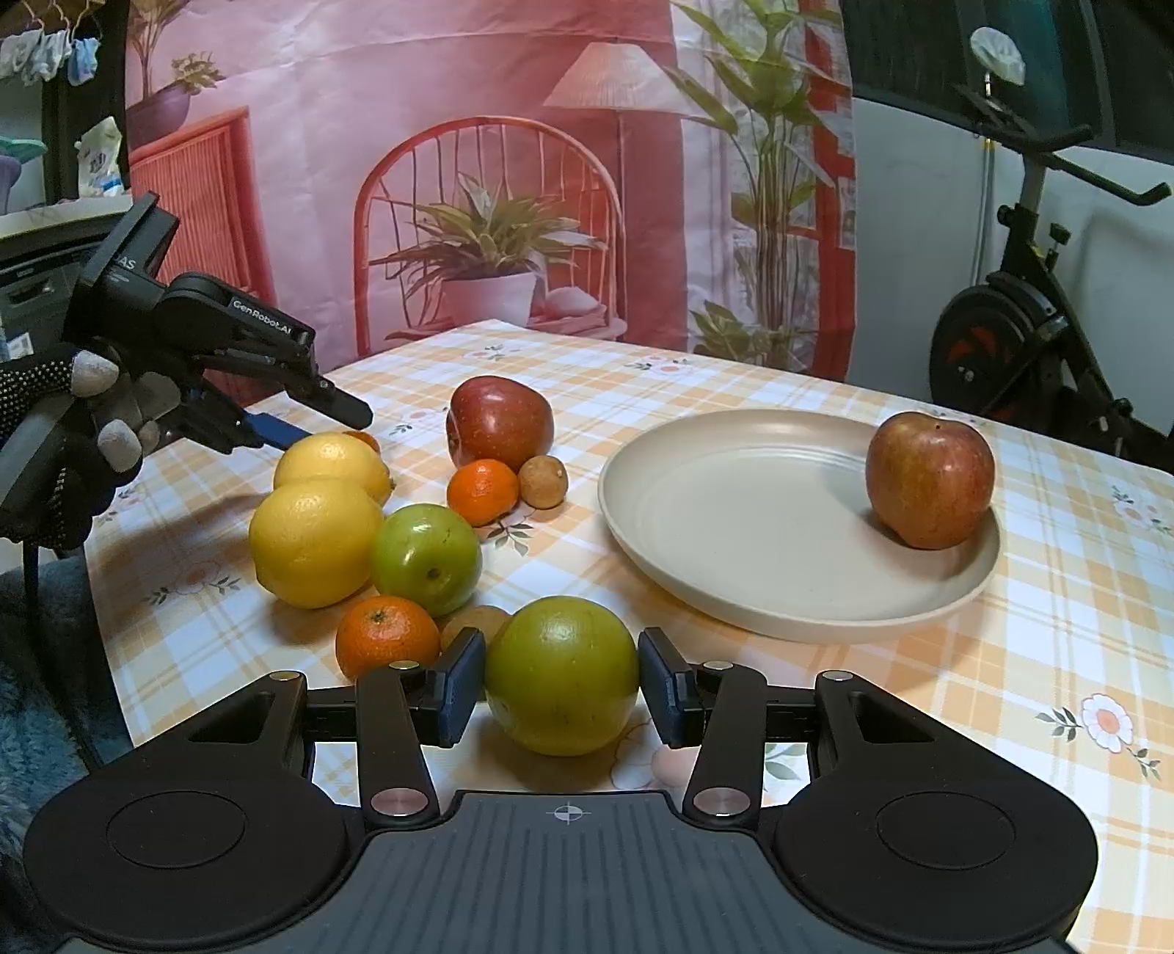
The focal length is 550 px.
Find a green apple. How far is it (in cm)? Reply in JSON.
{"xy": [425, 555], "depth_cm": 19.7}
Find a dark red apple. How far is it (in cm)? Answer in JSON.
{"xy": [927, 468], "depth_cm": 19.2}
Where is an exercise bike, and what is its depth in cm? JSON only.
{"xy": [1009, 336], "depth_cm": 87.1}
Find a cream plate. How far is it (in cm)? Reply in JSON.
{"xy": [743, 511], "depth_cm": 26.0}
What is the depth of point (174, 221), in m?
0.21
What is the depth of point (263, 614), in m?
0.23
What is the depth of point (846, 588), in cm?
20.5
